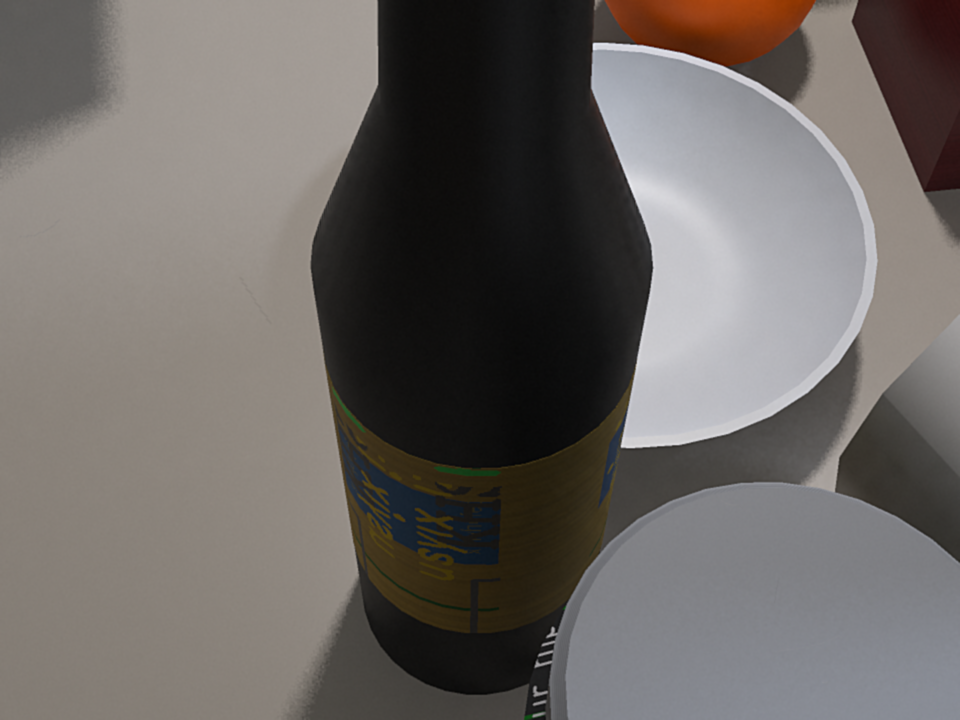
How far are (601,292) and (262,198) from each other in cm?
22.9

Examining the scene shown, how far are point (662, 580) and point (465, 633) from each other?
0.122 metres

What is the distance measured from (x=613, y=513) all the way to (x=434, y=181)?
184 mm

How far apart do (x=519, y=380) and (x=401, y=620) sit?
110 mm

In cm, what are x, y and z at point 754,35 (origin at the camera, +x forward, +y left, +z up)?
(41.7, -8.7, 10.3)

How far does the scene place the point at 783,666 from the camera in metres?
0.175

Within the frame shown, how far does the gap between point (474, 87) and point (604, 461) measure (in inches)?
3.93

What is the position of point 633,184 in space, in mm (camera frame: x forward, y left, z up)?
(418, -49, 56)

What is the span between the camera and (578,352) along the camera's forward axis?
0.214m

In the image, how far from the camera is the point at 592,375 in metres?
0.220

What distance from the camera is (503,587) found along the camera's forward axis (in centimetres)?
27.6

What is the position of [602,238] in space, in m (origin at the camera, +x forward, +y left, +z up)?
(0.207, -0.019, 0.019)

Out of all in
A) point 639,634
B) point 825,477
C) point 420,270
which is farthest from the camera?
point 825,477

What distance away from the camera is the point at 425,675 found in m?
0.325

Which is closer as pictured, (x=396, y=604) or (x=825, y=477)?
(x=396, y=604)

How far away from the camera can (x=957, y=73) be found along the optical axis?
0.391m

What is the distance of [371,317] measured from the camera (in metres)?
0.212

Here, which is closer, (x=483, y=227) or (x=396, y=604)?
(x=483, y=227)

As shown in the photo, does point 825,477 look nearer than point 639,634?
No

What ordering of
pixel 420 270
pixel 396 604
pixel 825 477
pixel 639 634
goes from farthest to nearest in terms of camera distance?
pixel 825 477, pixel 396 604, pixel 420 270, pixel 639 634

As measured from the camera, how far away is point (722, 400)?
0.361 m

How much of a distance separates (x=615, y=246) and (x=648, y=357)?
0.568ft

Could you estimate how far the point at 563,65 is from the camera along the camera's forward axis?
179mm
